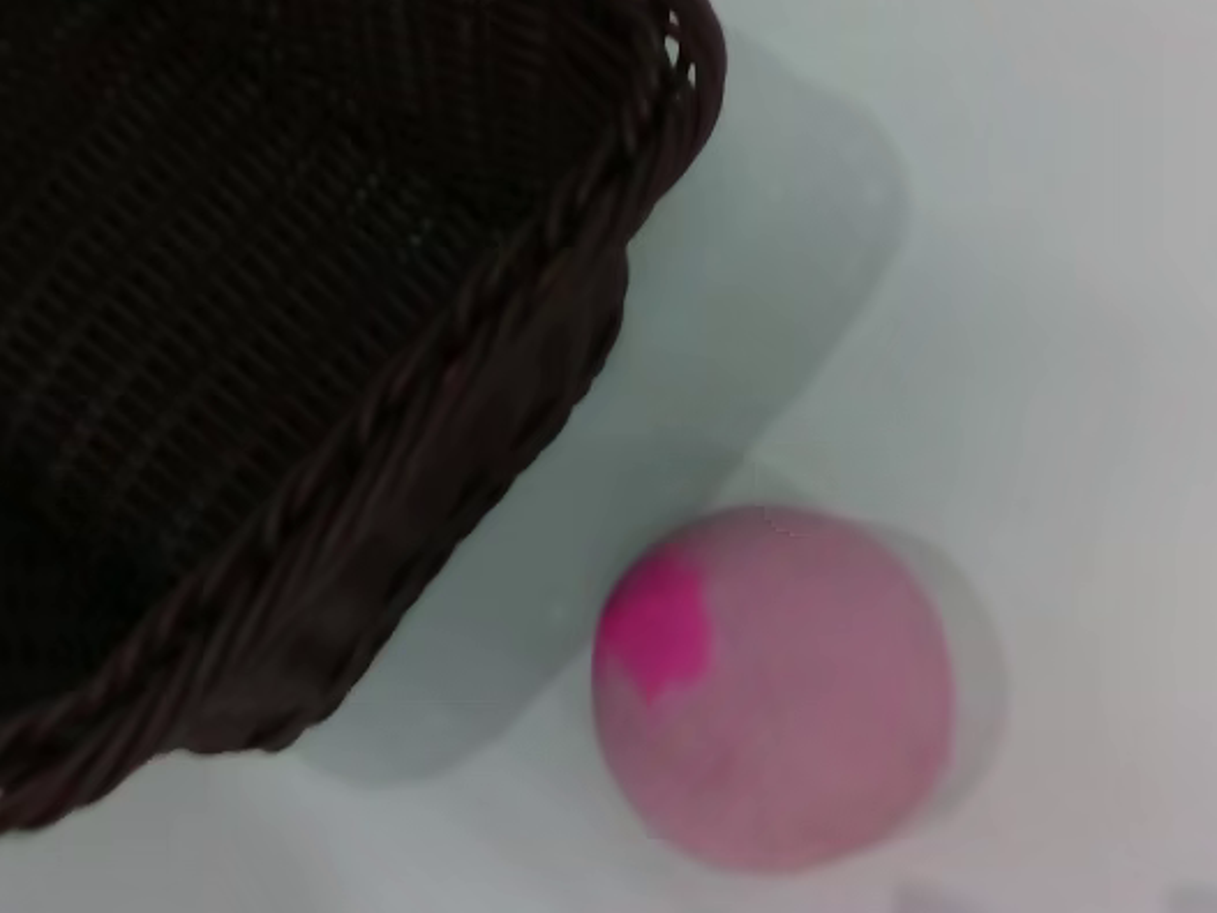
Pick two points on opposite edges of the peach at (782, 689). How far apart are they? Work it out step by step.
Physical span: about 9.6 cm
Endpoints: (592, 689), (954, 689)
Apparent span = 954 - 592 = 362 px
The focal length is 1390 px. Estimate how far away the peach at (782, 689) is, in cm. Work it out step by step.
Distance = focal length * physical span / apparent span = 1390 * 9.6 / 362 = 36.9 cm
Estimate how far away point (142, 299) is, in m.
0.44
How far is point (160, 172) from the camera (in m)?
0.46
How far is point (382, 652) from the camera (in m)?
0.41
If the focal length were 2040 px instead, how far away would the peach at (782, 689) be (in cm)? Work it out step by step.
Distance = focal length * physical span / apparent span = 2040 * 9.6 / 362 = 54.1 cm
